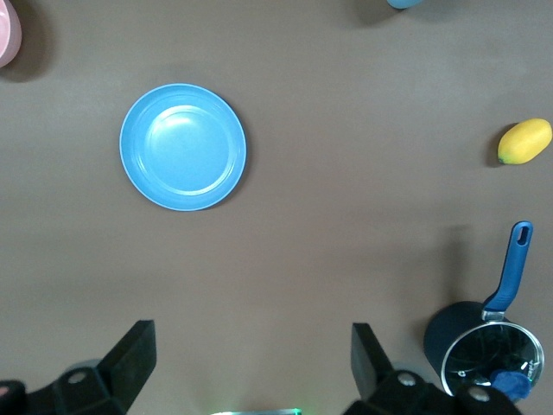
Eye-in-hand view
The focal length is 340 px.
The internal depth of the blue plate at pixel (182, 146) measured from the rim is 15 millimeters.
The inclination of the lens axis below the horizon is 78°.
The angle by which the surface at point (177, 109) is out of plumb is 83°.
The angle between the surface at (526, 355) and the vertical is 63°.
